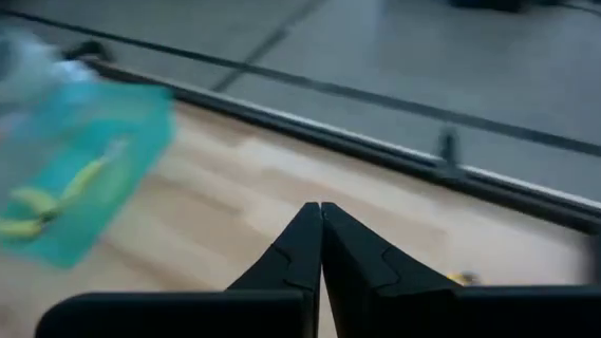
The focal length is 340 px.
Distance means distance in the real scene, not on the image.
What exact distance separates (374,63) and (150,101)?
5.717ft

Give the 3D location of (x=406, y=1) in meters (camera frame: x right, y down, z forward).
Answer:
(0.766, -1.217, 2.497)

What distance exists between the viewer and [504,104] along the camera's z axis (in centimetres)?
170.3

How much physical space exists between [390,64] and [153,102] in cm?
175.8

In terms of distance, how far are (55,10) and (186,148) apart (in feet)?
12.26

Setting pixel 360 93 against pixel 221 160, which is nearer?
pixel 221 160

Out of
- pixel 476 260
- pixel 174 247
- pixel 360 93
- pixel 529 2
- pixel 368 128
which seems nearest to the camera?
pixel 476 260

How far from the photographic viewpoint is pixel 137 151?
43.1 cm

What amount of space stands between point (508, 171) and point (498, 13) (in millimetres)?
1389

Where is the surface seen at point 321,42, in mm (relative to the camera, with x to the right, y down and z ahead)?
(137, -827, 2254)

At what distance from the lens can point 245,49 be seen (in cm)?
229.5

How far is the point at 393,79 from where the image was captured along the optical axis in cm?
191.7

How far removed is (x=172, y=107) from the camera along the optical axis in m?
0.55

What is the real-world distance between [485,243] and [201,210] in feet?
1.00

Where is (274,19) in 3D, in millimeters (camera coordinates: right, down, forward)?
(-197, -1111, 2542)

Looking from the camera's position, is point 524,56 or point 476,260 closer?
point 476,260

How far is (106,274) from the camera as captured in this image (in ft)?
1.20

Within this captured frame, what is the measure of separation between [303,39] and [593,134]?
1640 mm

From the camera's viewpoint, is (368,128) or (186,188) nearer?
(186,188)

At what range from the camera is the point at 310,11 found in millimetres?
2569

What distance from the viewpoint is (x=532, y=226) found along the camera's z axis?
34.6cm

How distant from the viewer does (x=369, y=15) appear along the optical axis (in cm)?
241.9

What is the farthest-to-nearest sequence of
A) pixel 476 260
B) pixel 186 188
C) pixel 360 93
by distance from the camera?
pixel 360 93 > pixel 186 188 > pixel 476 260
